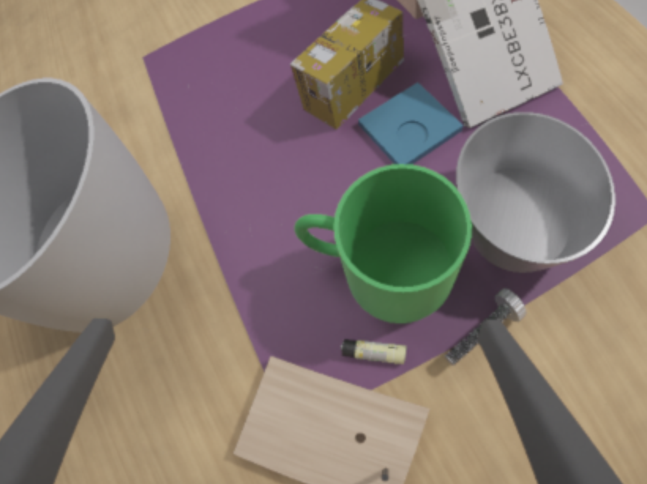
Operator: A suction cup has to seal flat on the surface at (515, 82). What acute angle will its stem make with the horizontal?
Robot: Approximately 44 deg
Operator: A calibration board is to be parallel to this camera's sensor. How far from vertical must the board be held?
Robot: Approximately 67 deg
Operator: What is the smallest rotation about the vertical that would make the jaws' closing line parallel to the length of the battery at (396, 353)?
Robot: Approximately 10 deg
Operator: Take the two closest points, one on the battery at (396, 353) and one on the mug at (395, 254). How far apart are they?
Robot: Approximately 2 cm
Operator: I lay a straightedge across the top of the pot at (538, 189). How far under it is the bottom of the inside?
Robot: Approximately 6 cm
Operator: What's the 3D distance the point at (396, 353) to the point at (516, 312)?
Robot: Approximately 10 cm
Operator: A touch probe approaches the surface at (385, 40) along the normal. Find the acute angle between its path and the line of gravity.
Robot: Approximately 89 deg
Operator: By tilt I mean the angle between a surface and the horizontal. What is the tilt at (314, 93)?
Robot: Approximately 90 deg
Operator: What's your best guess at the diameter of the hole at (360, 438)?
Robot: Approximately 1 cm
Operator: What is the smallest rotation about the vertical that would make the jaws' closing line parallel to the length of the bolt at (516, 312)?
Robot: Approximately 37 deg
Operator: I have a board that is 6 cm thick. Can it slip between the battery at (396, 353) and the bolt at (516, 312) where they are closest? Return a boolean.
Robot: False
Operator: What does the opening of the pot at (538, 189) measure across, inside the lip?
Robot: Approximately 12 cm
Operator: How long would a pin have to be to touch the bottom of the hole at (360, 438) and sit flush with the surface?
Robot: Approximately 1 cm
